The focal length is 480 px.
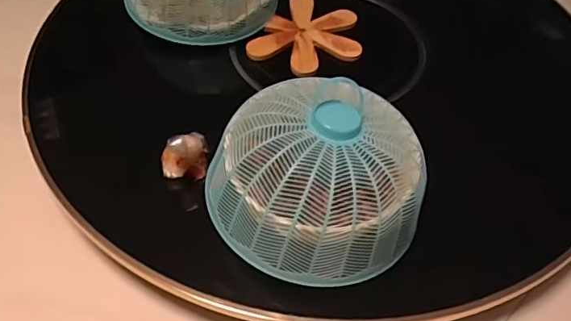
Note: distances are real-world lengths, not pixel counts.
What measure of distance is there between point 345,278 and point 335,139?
0.125 m

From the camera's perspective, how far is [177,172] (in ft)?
1.678

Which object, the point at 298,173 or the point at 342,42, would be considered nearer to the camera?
the point at 298,173

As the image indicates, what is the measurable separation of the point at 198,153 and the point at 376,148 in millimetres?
194

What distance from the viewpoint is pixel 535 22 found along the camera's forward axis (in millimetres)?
728

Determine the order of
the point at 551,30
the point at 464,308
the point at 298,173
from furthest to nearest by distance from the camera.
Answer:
1. the point at 551,30
2. the point at 464,308
3. the point at 298,173

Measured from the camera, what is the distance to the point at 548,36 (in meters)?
0.713

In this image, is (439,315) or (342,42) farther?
(342,42)

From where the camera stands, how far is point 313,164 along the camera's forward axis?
39.9 centimetres

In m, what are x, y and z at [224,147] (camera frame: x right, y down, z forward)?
(-0.055, -0.011, 0.439)

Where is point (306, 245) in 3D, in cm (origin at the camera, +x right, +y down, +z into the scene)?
(1.7, 7.1, 40.3)

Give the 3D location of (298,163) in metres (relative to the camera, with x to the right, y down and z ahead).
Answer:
(0.011, 0.002, 0.399)

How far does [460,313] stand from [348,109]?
22.0 centimetres

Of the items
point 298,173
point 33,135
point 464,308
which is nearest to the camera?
point 298,173

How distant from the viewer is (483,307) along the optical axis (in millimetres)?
452

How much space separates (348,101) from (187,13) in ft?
0.985

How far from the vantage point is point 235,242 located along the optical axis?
1.430 ft

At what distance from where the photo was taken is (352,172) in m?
0.398

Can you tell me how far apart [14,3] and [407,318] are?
756 millimetres

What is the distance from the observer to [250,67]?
640 mm

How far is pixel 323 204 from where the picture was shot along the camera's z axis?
15.24 inches

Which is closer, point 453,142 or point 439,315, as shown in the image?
point 439,315

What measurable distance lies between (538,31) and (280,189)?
1.812ft
